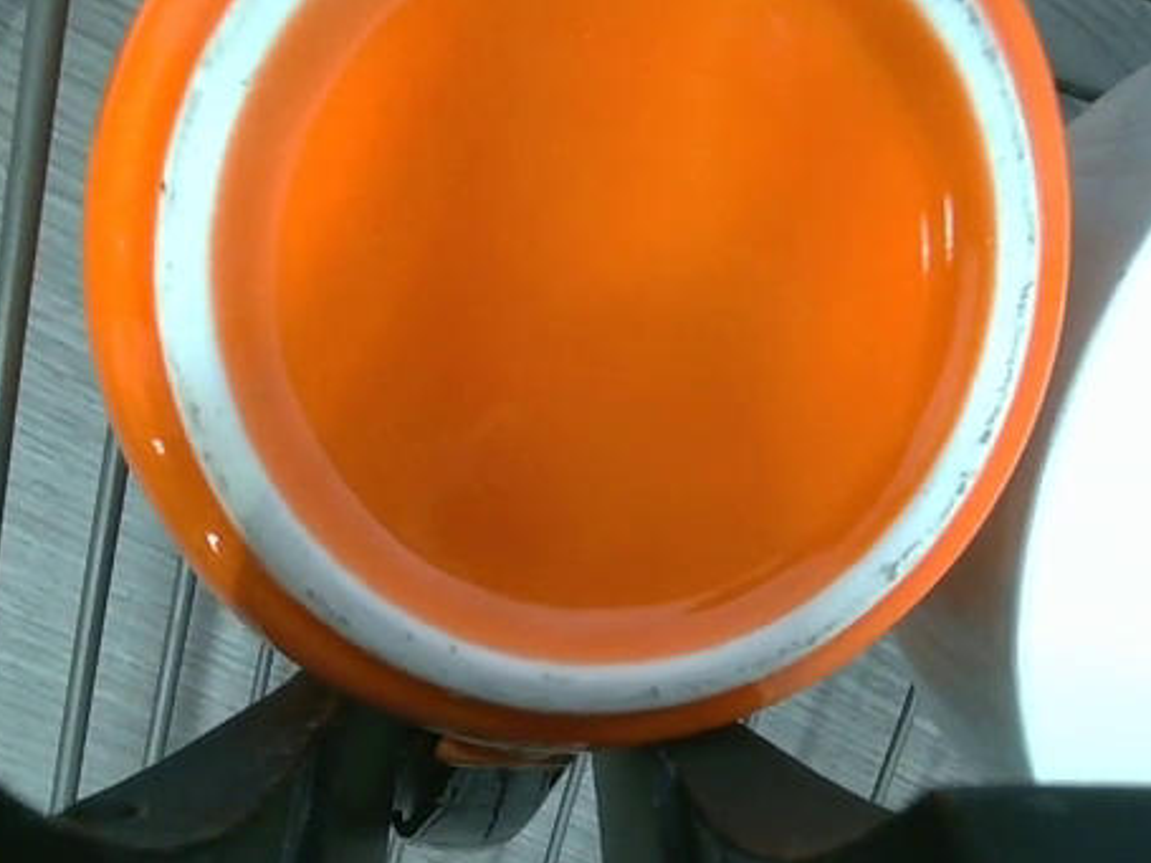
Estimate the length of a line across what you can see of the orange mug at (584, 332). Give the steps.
Real size ≈ 8.4 cm
Edge pixels: (92, 332), (1056, 332)
Apparent size = 1056 − 92 = 964 px
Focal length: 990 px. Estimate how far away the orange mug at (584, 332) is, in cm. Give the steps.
Depth = focal length × real size / apparent size = 990 × 8.4 / 964 = 8.6 cm
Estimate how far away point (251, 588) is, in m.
0.085
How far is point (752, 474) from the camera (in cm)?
9.4
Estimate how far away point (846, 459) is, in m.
0.094
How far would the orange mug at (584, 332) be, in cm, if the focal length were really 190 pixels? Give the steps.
Depth = focal length × real size / apparent size = 190 × 8.4 / 964 = 1.7 cm
